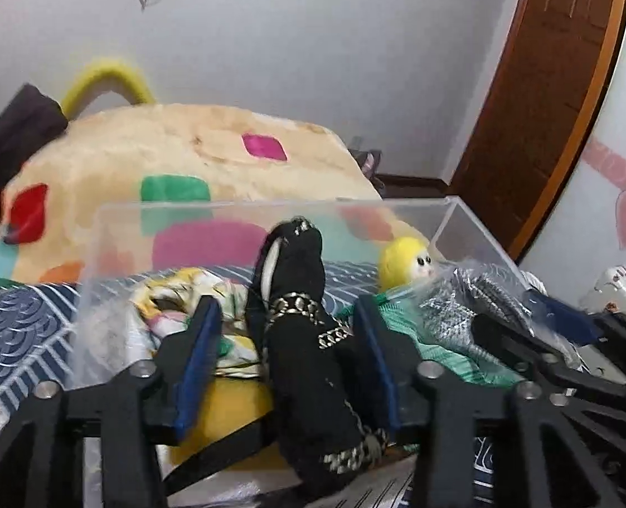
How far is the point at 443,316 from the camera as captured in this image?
191 millimetres

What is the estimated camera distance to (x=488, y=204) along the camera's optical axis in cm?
199.5

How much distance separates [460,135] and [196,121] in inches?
78.97

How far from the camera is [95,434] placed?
0.064 meters

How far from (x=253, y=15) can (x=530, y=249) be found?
1491mm

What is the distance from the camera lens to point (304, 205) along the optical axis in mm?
211

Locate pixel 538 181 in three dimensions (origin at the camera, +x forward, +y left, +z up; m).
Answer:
(1.640, -1.311, 0.374)

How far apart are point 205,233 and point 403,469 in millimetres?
163

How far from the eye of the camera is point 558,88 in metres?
1.393

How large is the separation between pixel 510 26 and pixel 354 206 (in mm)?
2297

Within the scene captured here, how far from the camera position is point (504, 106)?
5.774ft

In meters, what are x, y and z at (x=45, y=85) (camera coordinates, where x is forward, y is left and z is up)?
(0.938, 1.074, 0.652)

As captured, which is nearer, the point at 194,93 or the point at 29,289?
the point at 29,289

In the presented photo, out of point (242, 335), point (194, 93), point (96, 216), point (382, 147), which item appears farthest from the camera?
point (382, 147)

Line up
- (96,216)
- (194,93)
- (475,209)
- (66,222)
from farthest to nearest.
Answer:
1. (475,209)
2. (194,93)
3. (66,222)
4. (96,216)

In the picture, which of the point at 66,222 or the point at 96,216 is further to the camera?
the point at 66,222

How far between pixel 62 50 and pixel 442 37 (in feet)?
6.238

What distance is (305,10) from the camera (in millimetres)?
1211

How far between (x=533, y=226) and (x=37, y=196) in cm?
148.4

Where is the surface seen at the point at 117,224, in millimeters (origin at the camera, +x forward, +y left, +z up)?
(168, 108, 14)

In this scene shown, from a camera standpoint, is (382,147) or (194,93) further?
(382,147)

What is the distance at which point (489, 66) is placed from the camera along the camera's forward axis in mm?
1775

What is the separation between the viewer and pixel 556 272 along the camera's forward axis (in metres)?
1.093
